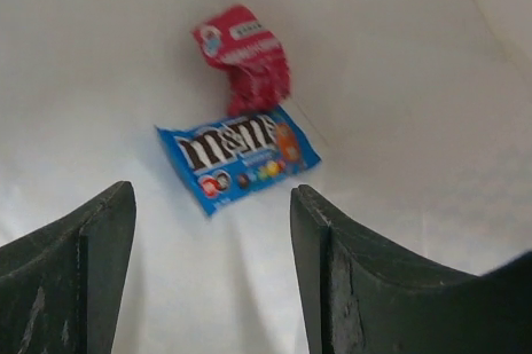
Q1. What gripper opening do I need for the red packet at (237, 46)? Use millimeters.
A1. approximately 48 mm

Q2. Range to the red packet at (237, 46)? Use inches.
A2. approximately 12.3 in

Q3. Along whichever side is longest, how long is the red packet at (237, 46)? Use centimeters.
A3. approximately 8.0 cm

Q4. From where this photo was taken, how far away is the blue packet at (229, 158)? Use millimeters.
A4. approximately 319 mm

